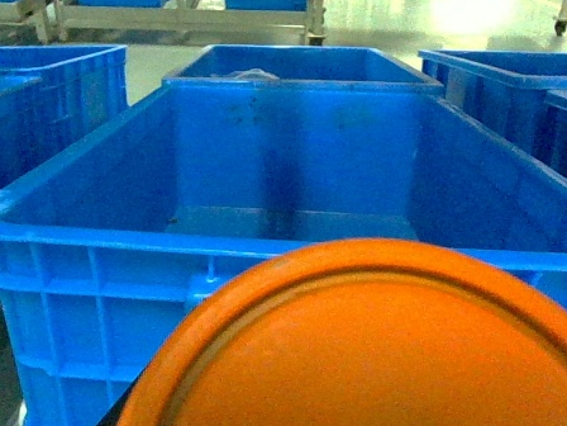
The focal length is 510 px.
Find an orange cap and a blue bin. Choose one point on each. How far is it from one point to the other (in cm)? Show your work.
Orange cap: pixel (353, 368), depth ≈ 8.3 cm
Blue bin: pixel (317, 169), depth ≈ 63.3 cm
Offset in the image plane ≈ 9.6 cm
Depth offset = 63.3 − 8.3 = 55.0 cm
Total distance = √(offset in the image plane² + depth offset²) = √(9.6² + 55.0²) = 55.8 cm
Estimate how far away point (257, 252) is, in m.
0.21
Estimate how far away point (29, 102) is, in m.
0.62
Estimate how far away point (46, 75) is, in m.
0.69
